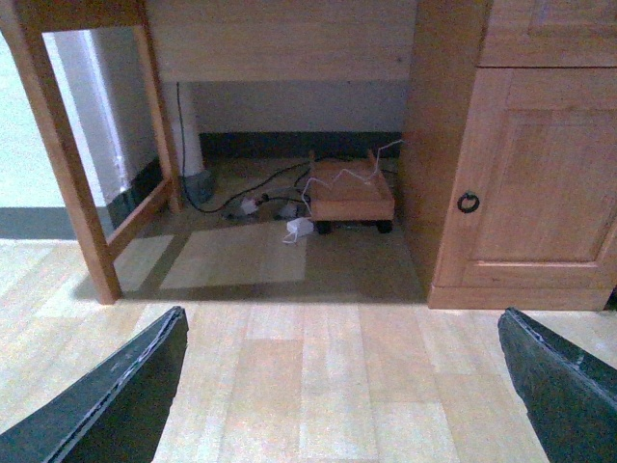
Where along the depth axis is the white plug near column 300, row 229, counting from the camera? -> In this image, the depth of the white plug near column 300, row 229 is roughly 117.6 cm.
What's the camera depth reading for the spot at pixel column 204, row 244? -> The spot at pixel column 204, row 244 appears at a camera distance of 112.8 cm.
Between the white plug near column 300, row 229 and the spot at pixel column 437, row 299, what's the distance? -> The direct distance between the white plug near column 300, row 229 and the spot at pixel column 437, row 299 works out to 46.3 cm.
Checking: how far is the spot at pixel column 437, row 299 from my camera right now? -> The spot at pixel column 437, row 299 has a depth from the camera of 89.3 cm.
